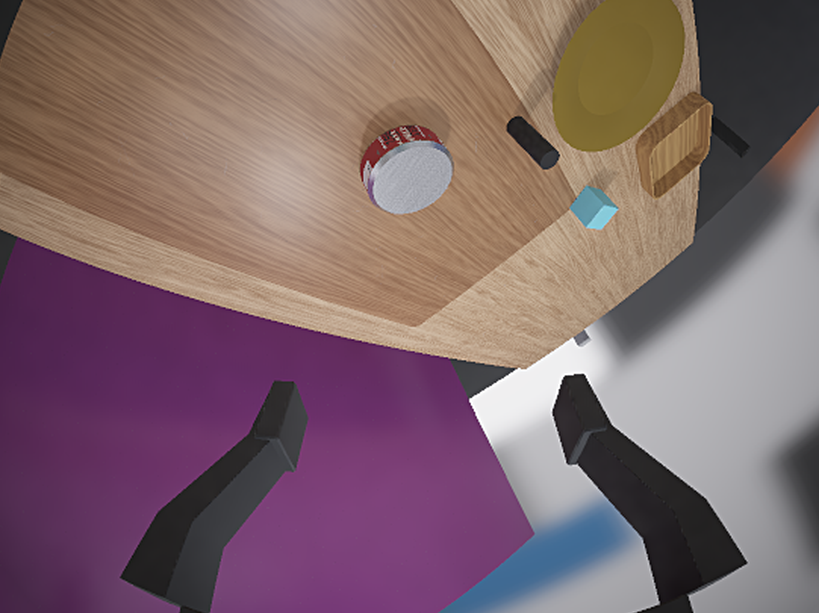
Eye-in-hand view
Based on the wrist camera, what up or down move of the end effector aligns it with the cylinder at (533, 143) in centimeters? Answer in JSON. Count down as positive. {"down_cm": -2.2}
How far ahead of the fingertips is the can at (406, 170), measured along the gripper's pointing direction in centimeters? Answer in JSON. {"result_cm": 24.8}
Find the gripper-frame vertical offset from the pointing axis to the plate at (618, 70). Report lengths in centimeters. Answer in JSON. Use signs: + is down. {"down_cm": -10.5}
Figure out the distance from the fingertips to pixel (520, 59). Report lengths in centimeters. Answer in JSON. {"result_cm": 32.2}
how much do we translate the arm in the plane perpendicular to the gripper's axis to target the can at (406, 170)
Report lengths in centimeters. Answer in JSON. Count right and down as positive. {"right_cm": -1.6, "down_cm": -0.1}
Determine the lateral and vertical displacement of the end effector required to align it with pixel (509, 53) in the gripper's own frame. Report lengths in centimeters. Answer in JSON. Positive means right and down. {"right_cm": 7.8, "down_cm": -10.7}
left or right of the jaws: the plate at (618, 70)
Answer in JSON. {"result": "right"}
